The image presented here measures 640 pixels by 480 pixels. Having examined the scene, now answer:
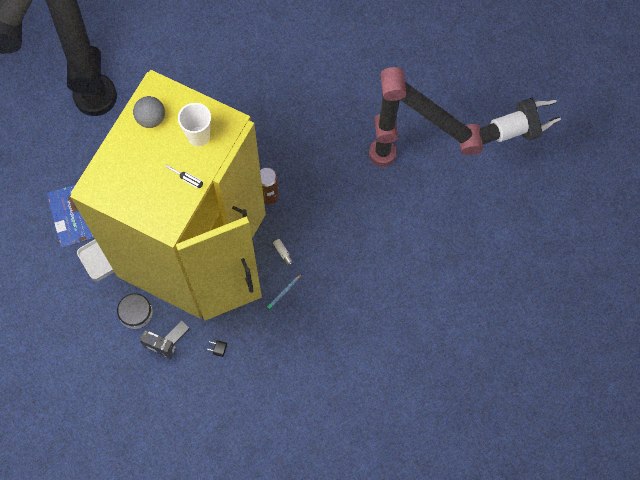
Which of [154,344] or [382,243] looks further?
[382,243]

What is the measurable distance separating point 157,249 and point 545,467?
1080 millimetres

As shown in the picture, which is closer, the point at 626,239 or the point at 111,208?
the point at 111,208

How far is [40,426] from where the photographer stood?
8.483 feet

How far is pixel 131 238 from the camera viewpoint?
2260 millimetres

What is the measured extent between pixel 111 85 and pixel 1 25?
555 mm

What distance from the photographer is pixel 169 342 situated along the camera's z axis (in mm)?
2579

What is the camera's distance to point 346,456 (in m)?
2.56

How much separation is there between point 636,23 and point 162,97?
1.44 meters

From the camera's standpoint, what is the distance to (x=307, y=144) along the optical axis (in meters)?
2.84

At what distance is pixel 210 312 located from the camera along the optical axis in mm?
2629

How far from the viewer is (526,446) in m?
2.58

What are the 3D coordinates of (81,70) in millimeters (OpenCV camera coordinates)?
(-599, -426, 2668)

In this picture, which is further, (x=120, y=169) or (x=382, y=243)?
(x=382, y=243)

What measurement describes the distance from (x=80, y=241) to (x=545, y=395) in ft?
4.07

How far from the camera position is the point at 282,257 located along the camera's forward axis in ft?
8.92

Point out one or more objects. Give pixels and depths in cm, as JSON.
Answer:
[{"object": "can", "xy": [269, 185], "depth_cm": 265.7}, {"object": "box", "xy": [157, 344], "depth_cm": 257.7}]

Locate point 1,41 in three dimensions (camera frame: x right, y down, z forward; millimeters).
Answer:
(-702, -438, 2342)
